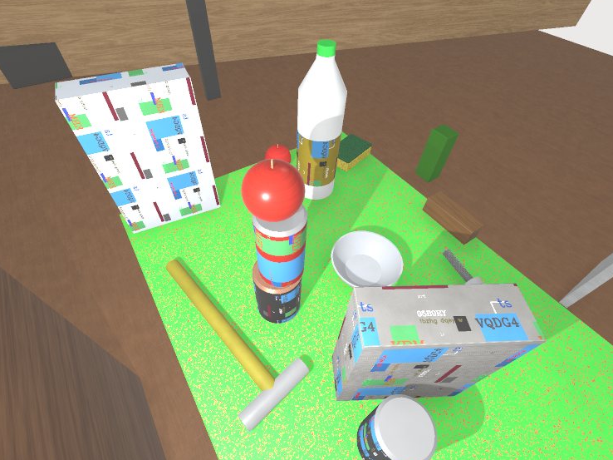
Range to the sponge located at (352, 151)? (in centimetres) Just the number. -> 79
Would the block located at (453, 217) be more than 200 centimetres from the camera in this shot? (Y/N) -> N
Tell me the distance from the viewpoint to the bowl located at (366, 259). (in centimetres) Just the number. -> 62
Give the depth of the can located at (397, 435) relative to the camera. (in centimetres) Just the number. -> 33
Find the depth of the surface at (421, 435). (in centimetres) Just the number. -> 33
Out of the surface at (237, 223) and the surface at (513, 425), which one is the farther away? -> surface at (237, 223)
